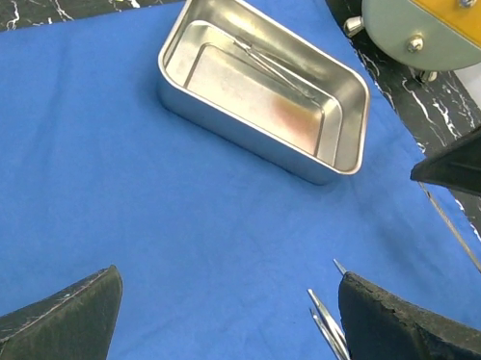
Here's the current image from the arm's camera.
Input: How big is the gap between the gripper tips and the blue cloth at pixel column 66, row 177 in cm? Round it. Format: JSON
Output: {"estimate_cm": 24}
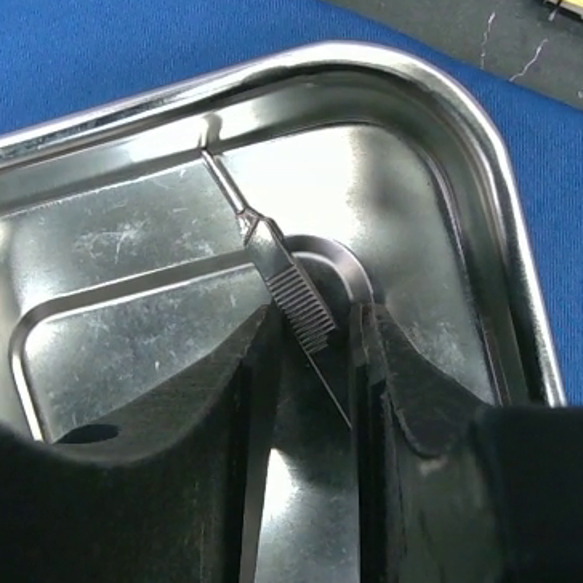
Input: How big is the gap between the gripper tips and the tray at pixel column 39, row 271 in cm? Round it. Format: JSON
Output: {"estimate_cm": 7}
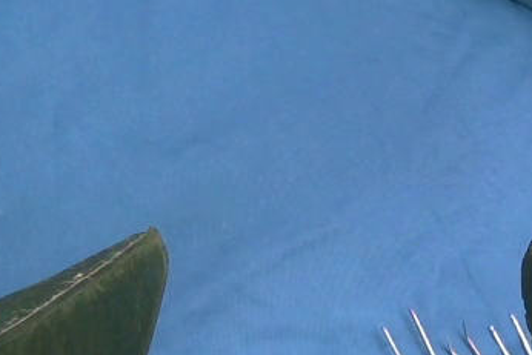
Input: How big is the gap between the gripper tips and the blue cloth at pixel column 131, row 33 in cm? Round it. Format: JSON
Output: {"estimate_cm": 24}
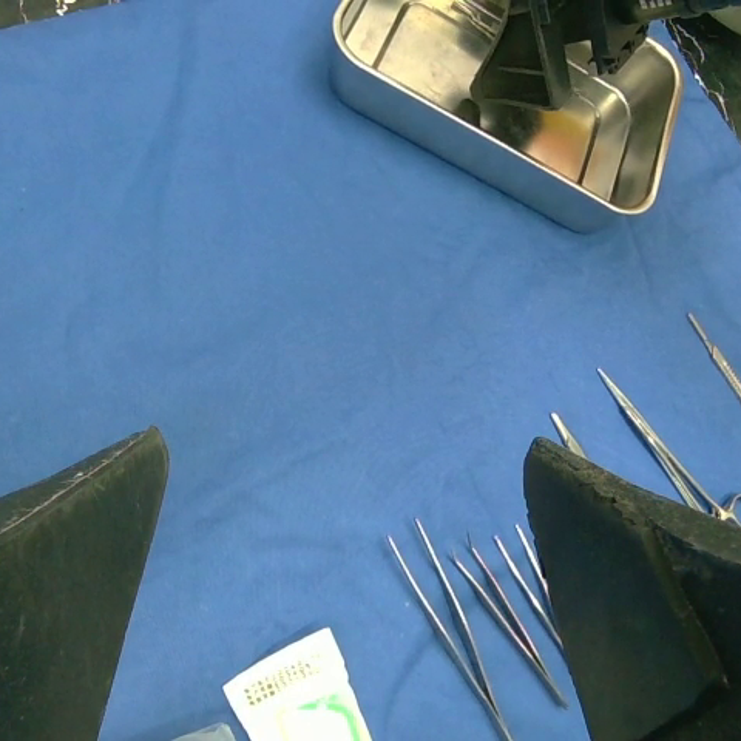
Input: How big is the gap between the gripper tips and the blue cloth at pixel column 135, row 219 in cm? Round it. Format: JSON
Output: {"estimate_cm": 25}
